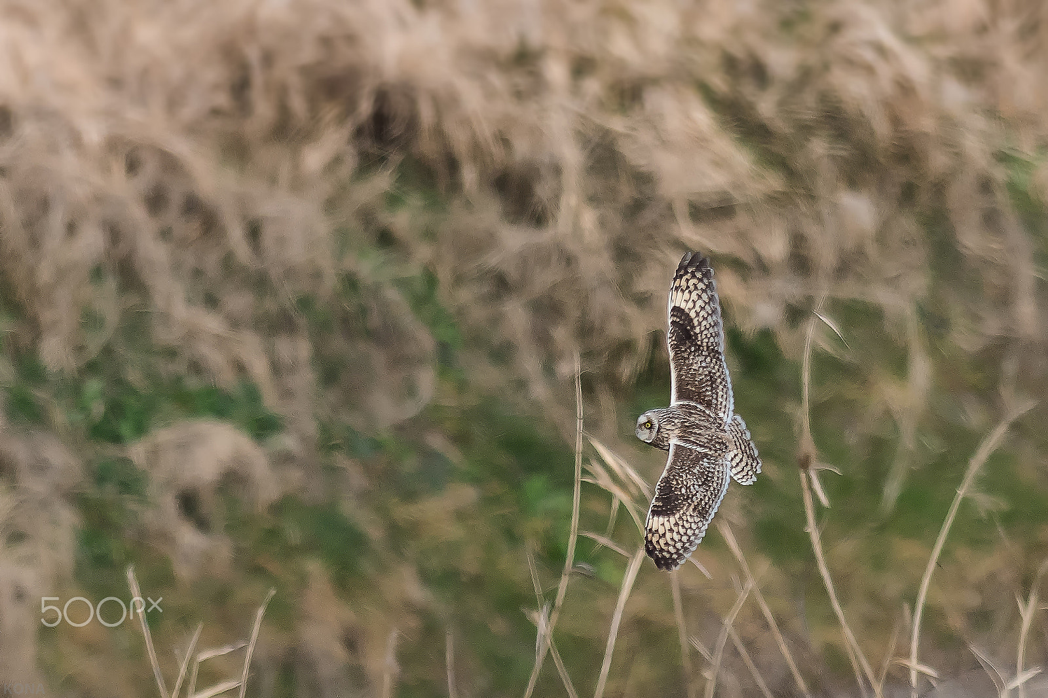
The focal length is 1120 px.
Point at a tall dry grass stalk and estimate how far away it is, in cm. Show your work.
Pixel: (948, 523)
Edge pixels: (911, 697), (1024, 404)
Apparent size = √((1024 − 911)² + (697 − 404)²) = 314 px
Physical size ≈ 91.1 cm
Distance from the camera = focal length × physical size ÷ apparent size = 1120 × 91.1 ÷ 314 = 324.9 cm
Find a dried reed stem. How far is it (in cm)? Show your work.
Pixel: (810, 504)
Edge pixels: (820, 300), (864, 693)
Apparent size = √((864 − 820)² + (693 − 300)²) = 395 px
Physical size ≈ 115.0 cm
Distance from the camera = focal length × physical size ÷ apparent size = 1120 × 115.0 ÷ 395 = 326.1 cm
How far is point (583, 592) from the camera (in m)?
4.04
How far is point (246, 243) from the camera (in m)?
4.78
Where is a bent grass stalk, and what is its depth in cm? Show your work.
Pixel: (764, 607)
Edge pixels: (720, 521), (808, 695)
Apparent size = √((808 − 720)² + (695 − 521)²) = 195 px
Physical size ≈ 56.6 cm
Distance from the camera = focal length × physical size ÷ apparent size = 1120 × 56.6 ÷ 195 = 325.1 cm
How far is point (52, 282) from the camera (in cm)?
458.5
